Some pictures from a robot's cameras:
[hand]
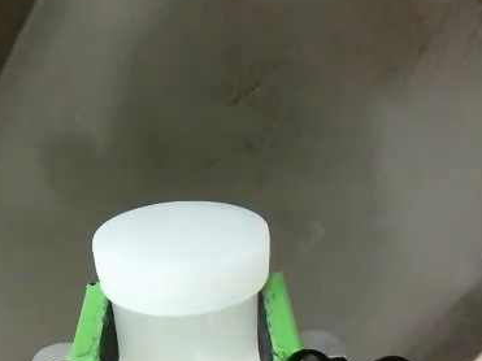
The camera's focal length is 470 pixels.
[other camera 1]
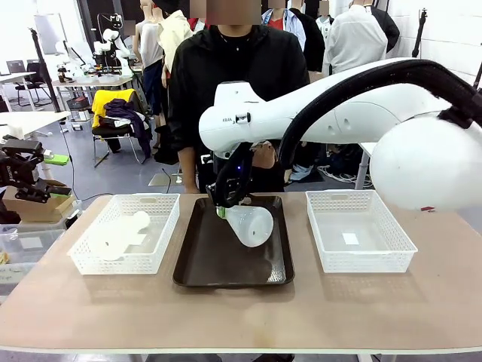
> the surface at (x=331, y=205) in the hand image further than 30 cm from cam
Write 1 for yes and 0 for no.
0
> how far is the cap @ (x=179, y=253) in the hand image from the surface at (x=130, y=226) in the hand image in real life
2.3 cm.
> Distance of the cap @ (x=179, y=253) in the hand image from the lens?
12.3 cm.
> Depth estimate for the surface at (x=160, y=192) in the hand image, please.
20.6 cm.
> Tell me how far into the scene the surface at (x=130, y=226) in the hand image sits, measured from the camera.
13.7 cm.
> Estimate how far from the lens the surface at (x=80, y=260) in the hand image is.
22.0 cm.
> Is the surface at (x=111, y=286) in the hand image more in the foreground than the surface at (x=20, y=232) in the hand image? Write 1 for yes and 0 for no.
1
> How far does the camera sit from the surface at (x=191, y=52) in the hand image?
18.4 cm.
